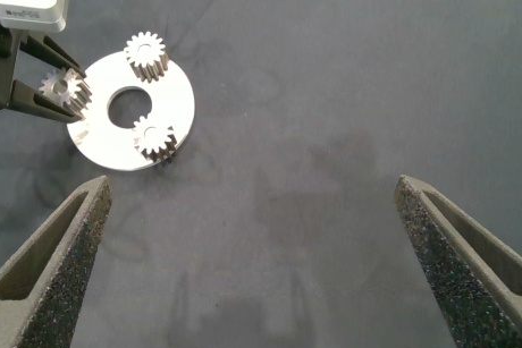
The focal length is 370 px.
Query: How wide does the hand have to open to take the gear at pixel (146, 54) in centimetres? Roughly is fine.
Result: ~4 cm
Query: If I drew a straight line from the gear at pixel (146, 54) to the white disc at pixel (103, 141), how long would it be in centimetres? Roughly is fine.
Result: ~10 cm
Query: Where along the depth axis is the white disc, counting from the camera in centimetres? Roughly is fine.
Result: ~38 cm
